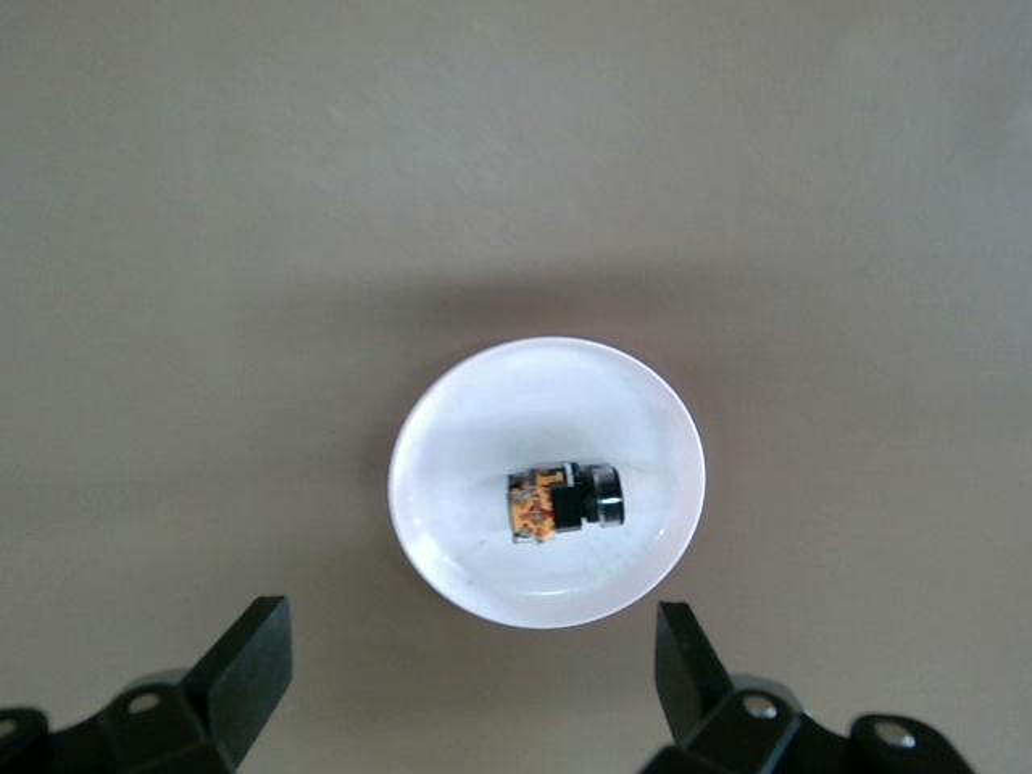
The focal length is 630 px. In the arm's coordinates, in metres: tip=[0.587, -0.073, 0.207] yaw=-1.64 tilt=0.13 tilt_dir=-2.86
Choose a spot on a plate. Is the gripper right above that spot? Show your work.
Plate: pixel (486, 420)
Where the gripper would land: (481, 408)
Offset right in the picture ~ 0.002 m
Offset up in the picture ~ -0.007 m
Picture right, in the arm's axes = (cos(yaw), sin(yaw)) = (cos(-1.64), sin(-1.64)) = (-0.069, -0.998)
Picture up, in the arm's axes = (-sin(yaw), cos(yaw)) = (0.998, -0.069)
Move = offset right * picture right + offset up * picture up = 0.002 * (-0.069, -0.998) + (-0.007) * (0.998, -0.069) = (-0.007, -0.002) m
New position = tip + move = (0.587, -0.073) + (-0.007, -0.002) = (0.580, -0.075) m
Length of the move = sqrt((-0.007)**2 + (-0.002)**2) = 0.007 m
Lined up (within 0.02 m)? 0.007 < 0.02, so yes
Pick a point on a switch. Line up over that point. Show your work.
Switch: pixel (563, 502)
Where the gripper would land: (481, 408)
Offset right in the picture ~ 0.044 m
Offset up in the picture ~ -0.049 m
Picture right, in the arm's axes = (cos(yaw), sin(yaw)) = (cos(-1.64), sin(-1.64)) = (-0.069, -0.998)
Picture up, in the arm's axes = (-sin(yaw), cos(yaw)) = (0.998, -0.069)
Move = offset right * picture right + offset up * picture up = 0.044 * (-0.069, -0.998) + (-0.049) * (0.998, -0.069) = (-0.052, -0.041) m
New position = tip + move = (0.587, -0.073) + (-0.052, -0.041) = (0.535, -0.114) m
Length of the move = sqrt((-0.052)**2 + (-0.041)**2) = 0.066 m
Lined up before moving (within 0.02 m)? 0.066 >= 0.02, so no
